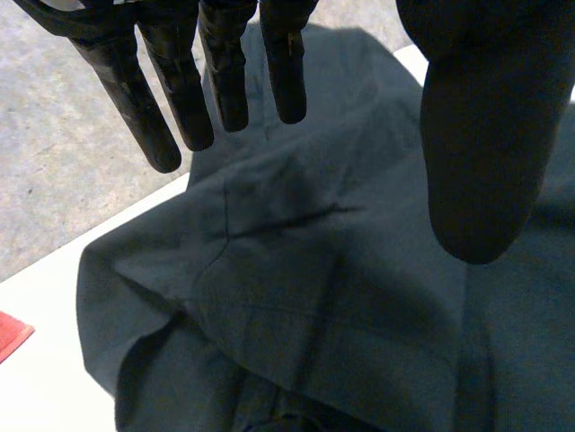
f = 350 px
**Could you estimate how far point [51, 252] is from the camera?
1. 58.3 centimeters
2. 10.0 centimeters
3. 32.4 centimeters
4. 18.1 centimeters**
1

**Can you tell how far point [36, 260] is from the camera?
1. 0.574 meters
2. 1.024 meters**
1

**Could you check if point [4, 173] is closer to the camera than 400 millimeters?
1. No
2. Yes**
1

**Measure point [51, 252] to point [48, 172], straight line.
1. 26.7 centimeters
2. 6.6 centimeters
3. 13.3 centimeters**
3

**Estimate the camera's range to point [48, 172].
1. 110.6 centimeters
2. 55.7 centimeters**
2

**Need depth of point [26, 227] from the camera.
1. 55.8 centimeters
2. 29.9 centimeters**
1

